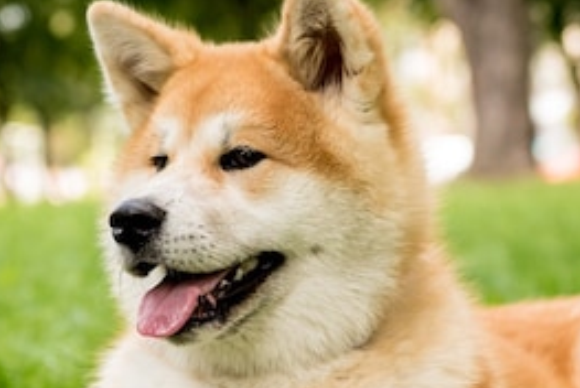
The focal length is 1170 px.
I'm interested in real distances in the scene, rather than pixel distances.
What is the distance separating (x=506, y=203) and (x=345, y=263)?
10.2m

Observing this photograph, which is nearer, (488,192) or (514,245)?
(514,245)

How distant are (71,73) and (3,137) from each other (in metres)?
2.75

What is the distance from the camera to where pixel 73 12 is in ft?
107

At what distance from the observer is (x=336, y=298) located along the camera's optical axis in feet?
9.23

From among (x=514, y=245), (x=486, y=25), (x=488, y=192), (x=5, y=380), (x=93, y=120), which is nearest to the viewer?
(x=5, y=380)

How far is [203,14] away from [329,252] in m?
27.6

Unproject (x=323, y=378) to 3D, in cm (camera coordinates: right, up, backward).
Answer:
(8, -43, -274)

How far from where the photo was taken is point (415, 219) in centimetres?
299

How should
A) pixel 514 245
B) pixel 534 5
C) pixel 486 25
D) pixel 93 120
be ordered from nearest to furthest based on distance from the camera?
pixel 514 245
pixel 486 25
pixel 534 5
pixel 93 120

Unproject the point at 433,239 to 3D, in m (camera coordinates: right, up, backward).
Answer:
(0.38, -0.12, -3.14)

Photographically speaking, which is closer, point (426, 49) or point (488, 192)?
point (488, 192)

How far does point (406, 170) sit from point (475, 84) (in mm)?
15583

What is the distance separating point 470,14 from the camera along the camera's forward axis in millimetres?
18467

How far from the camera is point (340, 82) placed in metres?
3.08

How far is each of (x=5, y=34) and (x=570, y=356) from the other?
30283 millimetres

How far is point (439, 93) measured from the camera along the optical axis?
193 ft

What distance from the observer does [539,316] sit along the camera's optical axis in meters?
3.76

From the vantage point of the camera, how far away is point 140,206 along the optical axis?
2.79 metres

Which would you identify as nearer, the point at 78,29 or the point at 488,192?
the point at 488,192

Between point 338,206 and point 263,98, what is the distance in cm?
36

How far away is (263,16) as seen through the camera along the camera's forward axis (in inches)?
1171

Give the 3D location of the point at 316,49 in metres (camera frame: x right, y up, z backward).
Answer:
(0.07, 0.37, -3.09)
